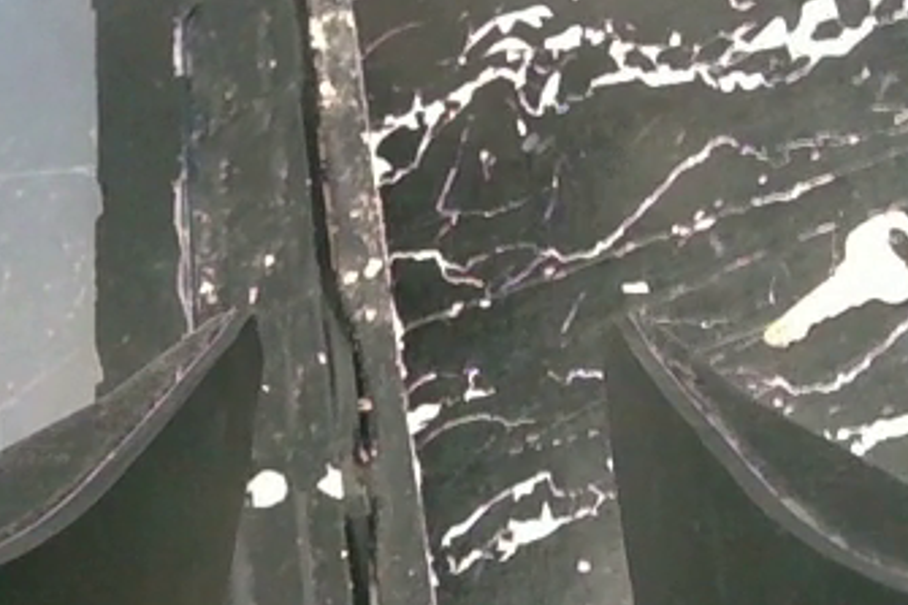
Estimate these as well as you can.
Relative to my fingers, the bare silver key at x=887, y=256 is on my right.
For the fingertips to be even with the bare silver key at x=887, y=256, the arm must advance 10.3 cm.
